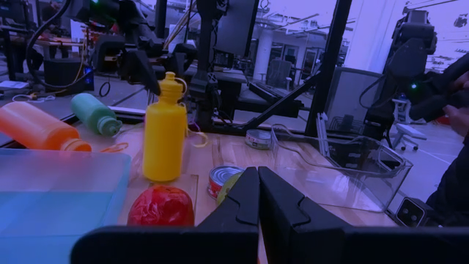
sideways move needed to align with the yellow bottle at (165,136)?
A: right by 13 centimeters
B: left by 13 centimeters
B
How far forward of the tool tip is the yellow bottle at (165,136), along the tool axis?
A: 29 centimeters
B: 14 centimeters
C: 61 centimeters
A
